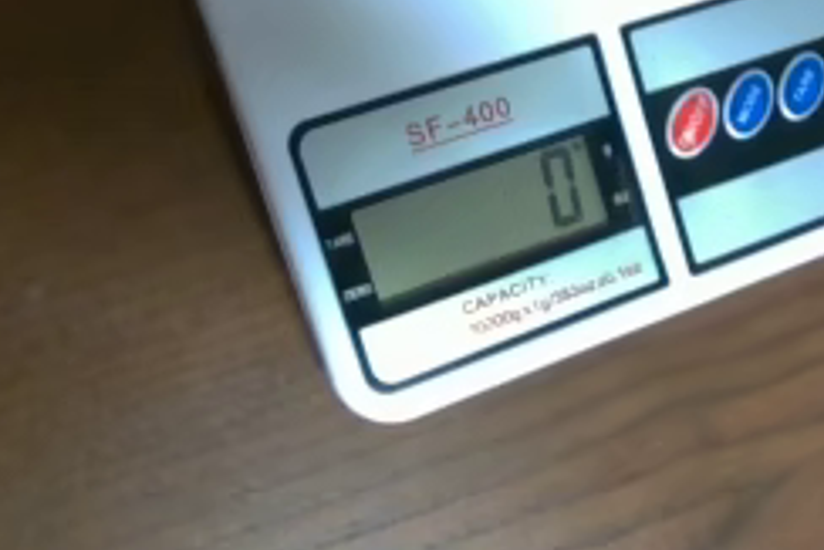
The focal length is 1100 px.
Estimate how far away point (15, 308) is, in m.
0.212
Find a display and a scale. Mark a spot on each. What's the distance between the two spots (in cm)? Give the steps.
Display: at (518, 204), depth ≈ 22.3 cm
Scale: at (555, 15), depth ≈ 22.5 cm
Gap across the image ≈ 4.0 cm
Depth gap = 22.5 - 22.3 = 0.2 cm
Total distance = √(gap across the image² + depth gap²) = √(4.0² + 0.2²) = 4.0 cm
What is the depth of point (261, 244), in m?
0.226
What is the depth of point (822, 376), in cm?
26.1
